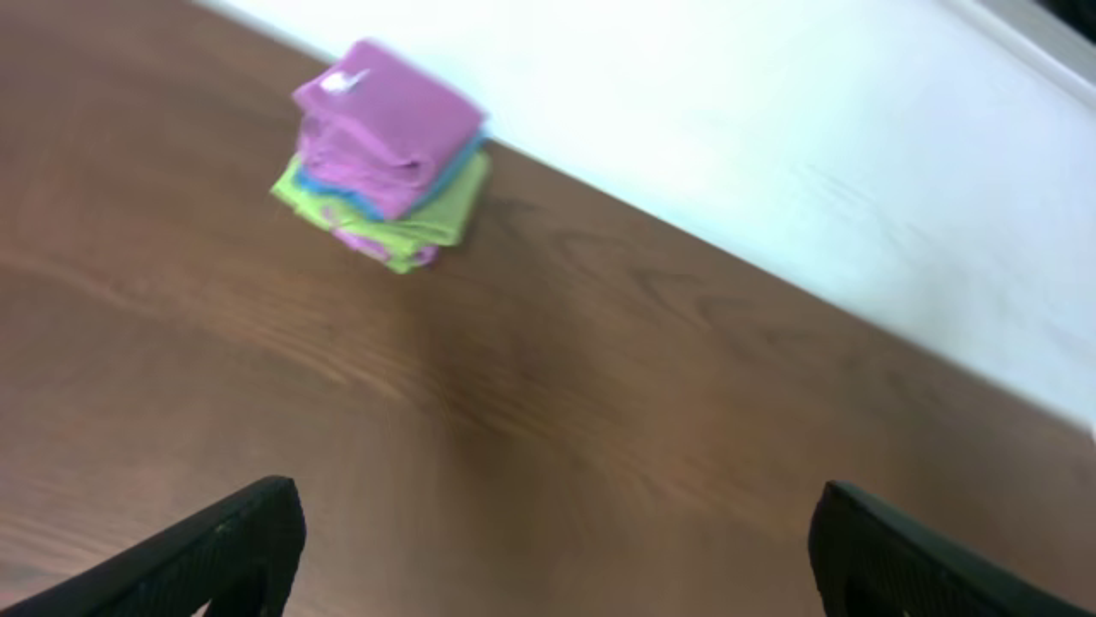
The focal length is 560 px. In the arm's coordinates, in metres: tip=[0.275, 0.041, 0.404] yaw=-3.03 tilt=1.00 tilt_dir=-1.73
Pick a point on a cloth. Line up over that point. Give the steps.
Cloth: pixel (389, 125)
Where the gripper would land: (341, 582)
Gap right in the picture ~ -0.034 m (as if seen from straight overhead; perspective puts the point's pixel right of the landing spot)
Gap up in the picture ~ 0.347 m
Picture right, in the arm's axes = (cos(yaw), sin(yaw)) = (cos(-3.03), sin(-3.03)) = (-0.994, -0.111)
Picture up, in the arm's axes = (-sin(yaw), cos(yaw)) = (0.111, -0.994)
Move = gap right * picture right + gap up * picture up = -0.034 * (-0.994, -0.111) + 0.347 * (0.111, -0.994) = (0.072, -0.341) m
Target = tip + move = (0.275, 0.041) + (0.072, -0.341) = (0.347, -0.300) m
Distance to move = sqrt(0.072**2 + (-0.341)**2) = 0.349 m
Lined up already (within 0.02 m)? 0.349 >= 0.02, so no
